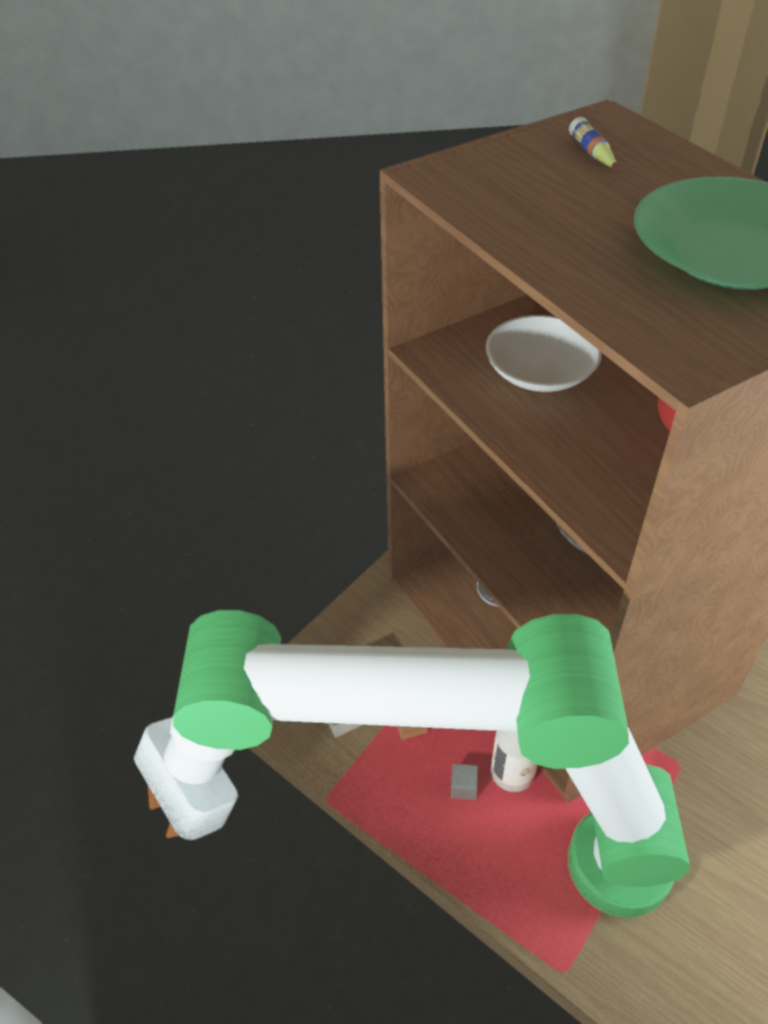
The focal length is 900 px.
A straight line from the bowl seen at (541,353) to the spot at (585,346) would be 0.044 meters long.
Between the spot at (190,415) and the bowl seen at (541,353), the object deeper in the scene is the spot at (190,415).
In this photo, of the cube seen at (464,781) and the marker seen at (592,142), the more distant one is the cube.
From the viewpoint of this photo, the spot at (320,922) is 1.566 meters away.
Of the spot at (585,346) and the spot at (123,588), the camera is closer to the spot at (585,346).
The spot at (283,706) has a depth from the camera of 0.726 meters.
The distance from the camera to the spot at (680,833) comes out to 0.846 meters.
Relative to the camera, the spot at (625,880) sits at a depth of 0.862 meters.
